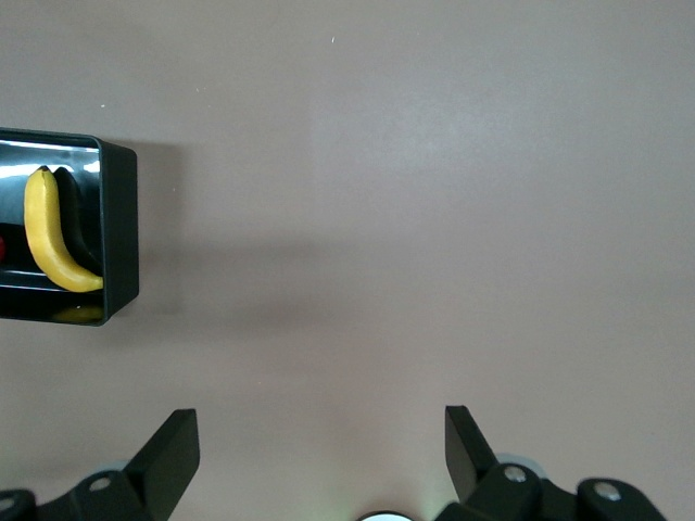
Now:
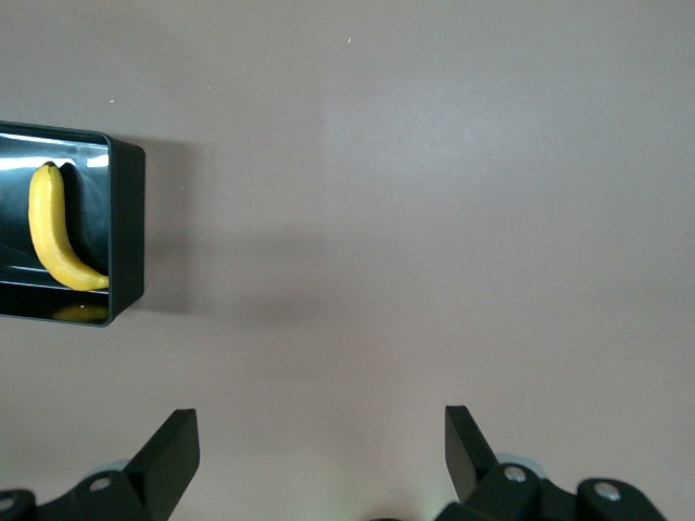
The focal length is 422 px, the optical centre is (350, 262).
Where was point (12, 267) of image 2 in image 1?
[9, 271]
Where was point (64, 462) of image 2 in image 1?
[65, 462]
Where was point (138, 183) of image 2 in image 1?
[130, 186]
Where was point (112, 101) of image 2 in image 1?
[103, 106]
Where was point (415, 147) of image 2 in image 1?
[400, 142]
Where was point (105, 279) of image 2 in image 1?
[101, 280]
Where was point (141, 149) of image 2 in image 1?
[133, 151]
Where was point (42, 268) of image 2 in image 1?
[39, 271]
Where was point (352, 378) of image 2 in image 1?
[346, 372]
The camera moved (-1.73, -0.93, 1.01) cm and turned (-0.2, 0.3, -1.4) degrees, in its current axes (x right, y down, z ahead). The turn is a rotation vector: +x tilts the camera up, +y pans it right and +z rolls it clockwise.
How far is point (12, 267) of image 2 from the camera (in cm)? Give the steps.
Match in image 1: (9, 271)
Lens distortion: small
With the camera's turn undone = (9, 271) rotated by (0.2, -0.3, 1.4) degrees = (5, 261)
Parallax in x = 5 - 12 = -7 px, too small to triangulate
Depth: about 61.0 cm
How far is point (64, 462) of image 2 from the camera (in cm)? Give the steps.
Match in image 1: (65, 462)
Lens distortion: small
With the camera's turn undone = (65, 462) rotated by (0.2, -0.3, 1.4) degrees = (57, 454)
Parallax in y = 454 - 462 = -8 px, too small to triangulate
Depth: about 68.6 cm
